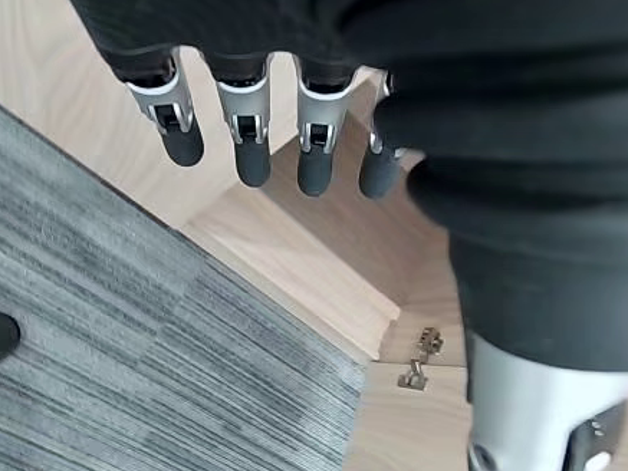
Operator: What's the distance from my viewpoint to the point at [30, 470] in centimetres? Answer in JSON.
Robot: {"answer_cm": 48.7}
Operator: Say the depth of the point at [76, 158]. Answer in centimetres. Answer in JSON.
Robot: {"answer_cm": 57.8}
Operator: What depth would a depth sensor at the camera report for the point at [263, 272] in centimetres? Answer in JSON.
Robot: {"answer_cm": 64.7}
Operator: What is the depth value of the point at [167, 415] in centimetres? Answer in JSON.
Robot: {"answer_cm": 58.8}
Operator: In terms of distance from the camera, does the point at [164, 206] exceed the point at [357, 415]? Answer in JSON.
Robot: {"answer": false}
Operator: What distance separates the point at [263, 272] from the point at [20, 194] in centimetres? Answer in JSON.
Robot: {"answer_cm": 32.5}
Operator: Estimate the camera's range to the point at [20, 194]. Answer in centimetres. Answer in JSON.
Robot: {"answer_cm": 54.9}
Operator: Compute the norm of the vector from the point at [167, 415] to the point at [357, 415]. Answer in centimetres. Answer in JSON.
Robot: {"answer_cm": 30.4}
